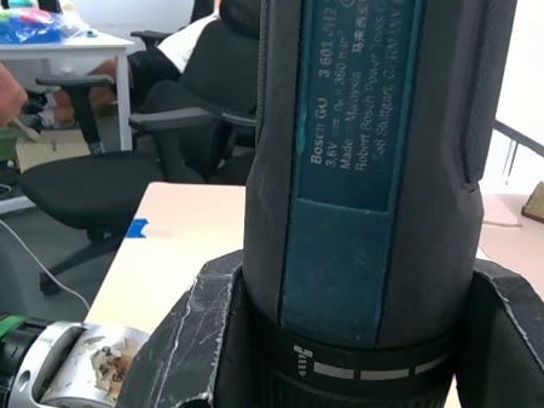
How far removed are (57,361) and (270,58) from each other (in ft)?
0.720

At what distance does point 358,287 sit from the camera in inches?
2.53

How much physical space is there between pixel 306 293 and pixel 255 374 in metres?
0.022

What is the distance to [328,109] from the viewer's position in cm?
6.0

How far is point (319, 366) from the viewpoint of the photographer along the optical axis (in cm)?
7.0

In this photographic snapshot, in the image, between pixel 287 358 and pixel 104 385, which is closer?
pixel 287 358

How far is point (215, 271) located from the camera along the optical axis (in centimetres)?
7.9

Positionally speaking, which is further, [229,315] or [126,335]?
[126,335]

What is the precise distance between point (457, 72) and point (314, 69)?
0.018 m

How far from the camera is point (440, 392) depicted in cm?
7.6

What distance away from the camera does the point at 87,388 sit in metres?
0.222

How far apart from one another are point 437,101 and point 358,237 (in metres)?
0.020

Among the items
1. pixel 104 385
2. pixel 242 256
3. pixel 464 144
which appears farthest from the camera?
pixel 104 385

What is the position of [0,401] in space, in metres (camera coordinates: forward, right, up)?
(0.223, -0.121, -0.088)

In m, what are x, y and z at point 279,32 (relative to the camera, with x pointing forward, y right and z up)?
(0.062, 0.001, 0.022)

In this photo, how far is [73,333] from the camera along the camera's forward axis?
0.811ft

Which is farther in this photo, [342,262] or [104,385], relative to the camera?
[104,385]

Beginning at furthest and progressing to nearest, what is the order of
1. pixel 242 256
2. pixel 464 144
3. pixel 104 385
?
pixel 104 385, pixel 242 256, pixel 464 144

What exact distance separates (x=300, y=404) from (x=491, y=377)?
29 mm

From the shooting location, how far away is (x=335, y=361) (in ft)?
0.226

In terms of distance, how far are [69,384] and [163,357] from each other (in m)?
0.190

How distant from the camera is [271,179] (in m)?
0.066

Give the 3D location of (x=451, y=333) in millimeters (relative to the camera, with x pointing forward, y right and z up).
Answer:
(72, 28, -20)
